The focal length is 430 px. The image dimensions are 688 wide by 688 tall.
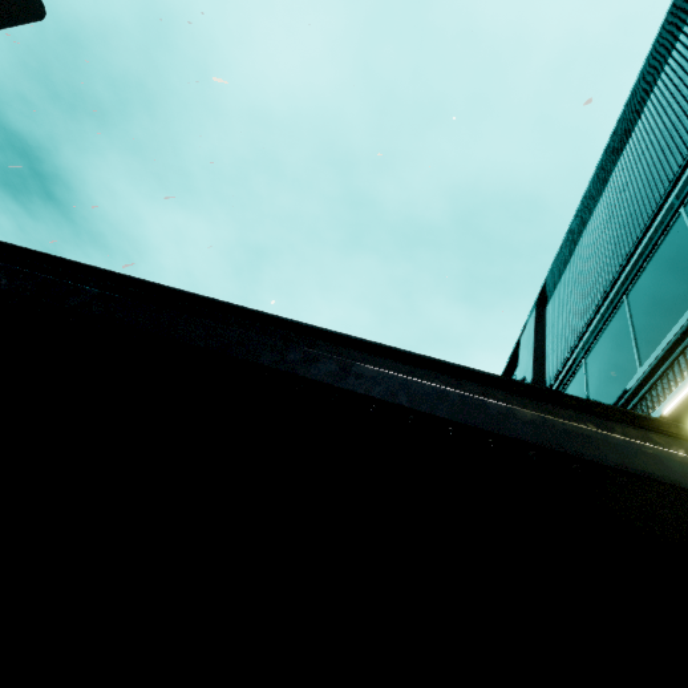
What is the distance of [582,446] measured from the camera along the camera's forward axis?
3.53 feet

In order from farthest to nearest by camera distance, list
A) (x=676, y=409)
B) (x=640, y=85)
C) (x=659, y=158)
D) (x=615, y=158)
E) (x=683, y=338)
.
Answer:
1. (x=615, y=158)
2. (x=640, y=85)
3. (x=659, y=158)
4. (x=683, y=338)
5. (x=676, y=409)

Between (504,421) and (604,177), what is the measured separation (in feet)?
22.9

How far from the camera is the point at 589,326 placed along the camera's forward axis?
5.58 m

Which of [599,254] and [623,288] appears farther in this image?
[599,254]

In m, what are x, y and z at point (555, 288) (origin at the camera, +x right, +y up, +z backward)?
(4.16, 1.06, -7.93)

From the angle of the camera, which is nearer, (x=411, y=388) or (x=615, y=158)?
(x=411, y=388)

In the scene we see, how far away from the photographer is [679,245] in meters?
3.99

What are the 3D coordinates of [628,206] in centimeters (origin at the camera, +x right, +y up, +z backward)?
(374, 178, -525)

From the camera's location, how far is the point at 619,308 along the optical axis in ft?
16.5

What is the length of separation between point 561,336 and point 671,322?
3045mm

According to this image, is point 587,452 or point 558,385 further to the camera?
point 558,385

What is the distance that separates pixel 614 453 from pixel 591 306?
5.45 metres

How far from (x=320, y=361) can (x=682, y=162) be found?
16.1ft

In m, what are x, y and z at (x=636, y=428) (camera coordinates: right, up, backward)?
(0.85, -0.24, -1.17)

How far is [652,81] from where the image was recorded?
17.7 feet

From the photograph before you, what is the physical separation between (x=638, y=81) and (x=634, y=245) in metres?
2.54

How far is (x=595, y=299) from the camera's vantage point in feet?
18.3

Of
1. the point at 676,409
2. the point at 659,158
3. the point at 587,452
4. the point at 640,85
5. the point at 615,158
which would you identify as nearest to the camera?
the point at 587,452

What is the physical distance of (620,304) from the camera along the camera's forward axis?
499 cm

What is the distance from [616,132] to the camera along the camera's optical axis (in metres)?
5.91

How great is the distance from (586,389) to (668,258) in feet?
6.30

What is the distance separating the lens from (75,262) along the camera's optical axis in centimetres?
156
